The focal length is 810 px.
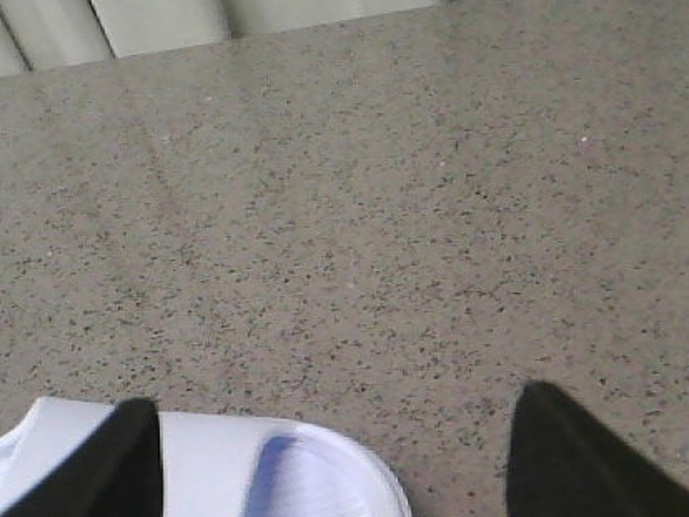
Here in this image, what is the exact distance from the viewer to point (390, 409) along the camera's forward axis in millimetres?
314

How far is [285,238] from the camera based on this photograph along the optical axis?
1.344 feet

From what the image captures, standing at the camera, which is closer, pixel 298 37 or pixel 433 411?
pixel 433 411

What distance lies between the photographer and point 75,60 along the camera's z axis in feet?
2.10

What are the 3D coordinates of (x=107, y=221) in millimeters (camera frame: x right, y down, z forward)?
(-133, -21, 457)

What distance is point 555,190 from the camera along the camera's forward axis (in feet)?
1.29

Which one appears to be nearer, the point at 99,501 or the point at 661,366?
the point at 99,501

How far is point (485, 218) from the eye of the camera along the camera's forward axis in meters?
0.39

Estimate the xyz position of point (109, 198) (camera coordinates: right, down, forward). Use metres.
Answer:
(-0.138, -0.035, 0.475)

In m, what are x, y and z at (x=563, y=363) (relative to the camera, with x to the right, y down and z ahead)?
(0.083, 0.040, 0.313)

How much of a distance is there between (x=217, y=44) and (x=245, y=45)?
0.083ft

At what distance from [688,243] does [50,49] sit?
508 mm

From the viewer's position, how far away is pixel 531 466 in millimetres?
106

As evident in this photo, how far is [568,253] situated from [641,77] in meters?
0.15

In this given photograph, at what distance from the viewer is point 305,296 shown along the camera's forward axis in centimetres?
37.4

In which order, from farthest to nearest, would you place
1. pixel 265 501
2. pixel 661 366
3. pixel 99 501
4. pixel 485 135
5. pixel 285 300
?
pixel 485 135, pixel 285 300, pixel 661 366, pixel 265 501, pixel 99 501

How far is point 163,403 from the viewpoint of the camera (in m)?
0.34

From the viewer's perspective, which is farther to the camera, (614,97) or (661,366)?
(614,97)

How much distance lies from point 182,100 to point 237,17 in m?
0.12

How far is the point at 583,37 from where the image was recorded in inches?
19.72

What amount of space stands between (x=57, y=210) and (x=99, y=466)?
41.3 cm

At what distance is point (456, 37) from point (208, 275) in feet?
0.82

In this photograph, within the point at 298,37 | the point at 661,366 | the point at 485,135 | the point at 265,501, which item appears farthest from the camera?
the point at 298,37
